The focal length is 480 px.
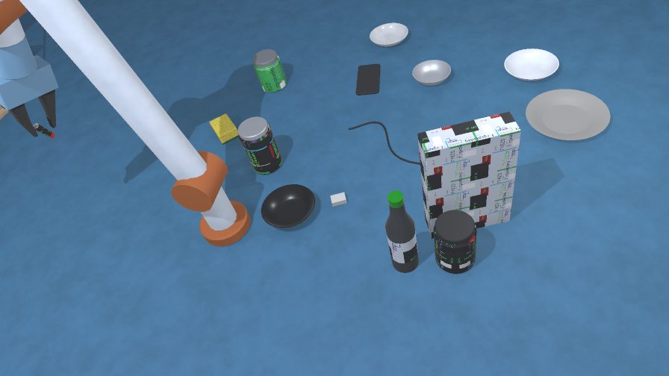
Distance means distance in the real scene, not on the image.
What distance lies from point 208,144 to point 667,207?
4.004 feet

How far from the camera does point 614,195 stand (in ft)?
3.623

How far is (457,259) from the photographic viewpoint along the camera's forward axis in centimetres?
100.1

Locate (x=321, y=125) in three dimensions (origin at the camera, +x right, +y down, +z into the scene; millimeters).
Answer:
(-39, -188, 1461)

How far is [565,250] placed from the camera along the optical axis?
1038mm

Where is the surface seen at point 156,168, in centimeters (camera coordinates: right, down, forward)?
(-54.4, -5.8, 147.7)

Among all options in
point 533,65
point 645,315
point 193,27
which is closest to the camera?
point 645,315

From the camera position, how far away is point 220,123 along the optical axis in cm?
150.5

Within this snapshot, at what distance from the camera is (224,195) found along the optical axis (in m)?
1.174

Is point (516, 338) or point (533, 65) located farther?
point (533, 65)

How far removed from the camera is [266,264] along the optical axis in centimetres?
116.4

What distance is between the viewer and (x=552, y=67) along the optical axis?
1408mm

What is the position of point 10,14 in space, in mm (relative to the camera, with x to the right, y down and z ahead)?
(-589, -316, 880)

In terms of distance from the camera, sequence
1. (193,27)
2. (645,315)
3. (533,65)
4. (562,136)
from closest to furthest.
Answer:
(645,315), (562,136), (533,65), (193,27)

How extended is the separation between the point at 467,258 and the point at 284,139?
0.685 metres

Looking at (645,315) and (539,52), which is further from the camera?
(539,52)

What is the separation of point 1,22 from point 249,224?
661 mm

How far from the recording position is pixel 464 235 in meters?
0.963

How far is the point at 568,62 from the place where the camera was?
1.434 m

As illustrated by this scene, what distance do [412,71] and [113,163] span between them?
3.232 ft

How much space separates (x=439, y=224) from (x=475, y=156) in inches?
6.23

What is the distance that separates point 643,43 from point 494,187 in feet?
2.698
